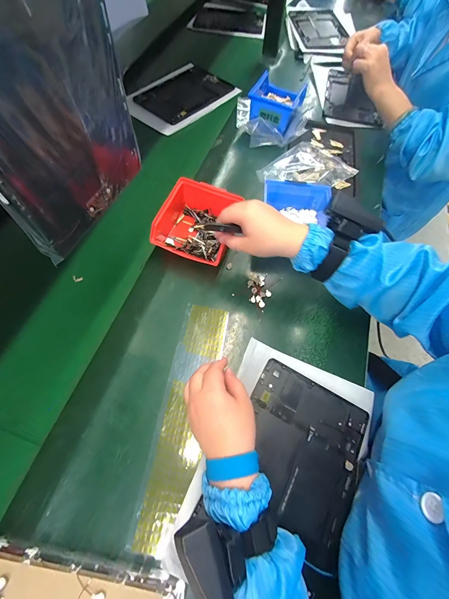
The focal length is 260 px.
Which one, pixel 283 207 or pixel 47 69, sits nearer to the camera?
pixel 47 69

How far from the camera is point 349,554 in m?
0.25

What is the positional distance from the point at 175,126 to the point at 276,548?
77.6 cm

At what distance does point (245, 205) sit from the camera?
0.34 metres

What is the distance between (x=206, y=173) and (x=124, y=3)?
0.56 metres

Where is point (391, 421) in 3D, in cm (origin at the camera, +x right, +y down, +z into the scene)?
(18.3, 13.3, 28.2)

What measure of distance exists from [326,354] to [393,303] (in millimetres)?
121

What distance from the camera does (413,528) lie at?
0.20 m

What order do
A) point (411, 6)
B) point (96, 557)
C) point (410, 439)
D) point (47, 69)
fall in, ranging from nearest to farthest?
point (47, 69) → point (410, 439) → point (96, 557) → point (411, 6)

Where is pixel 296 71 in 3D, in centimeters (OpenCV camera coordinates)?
(21.5, -68.3, 77.1)

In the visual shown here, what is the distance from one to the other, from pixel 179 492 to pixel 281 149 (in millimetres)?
688

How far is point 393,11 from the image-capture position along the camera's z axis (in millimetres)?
998

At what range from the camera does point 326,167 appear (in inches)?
21.63

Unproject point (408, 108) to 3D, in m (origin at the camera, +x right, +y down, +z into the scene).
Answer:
(0.388, -0.402, 0.544)

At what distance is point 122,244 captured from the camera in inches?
21.31

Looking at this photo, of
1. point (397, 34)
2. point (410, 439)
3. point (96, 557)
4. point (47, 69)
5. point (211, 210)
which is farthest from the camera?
point (397, 34)

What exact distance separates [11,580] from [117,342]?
0.26 m

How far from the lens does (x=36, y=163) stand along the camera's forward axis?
0.20 m

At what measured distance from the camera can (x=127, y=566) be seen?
0.28 m

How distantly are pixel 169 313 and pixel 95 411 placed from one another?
17.2cm

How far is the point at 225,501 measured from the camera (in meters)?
0.24

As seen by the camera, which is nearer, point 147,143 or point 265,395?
point 265,395
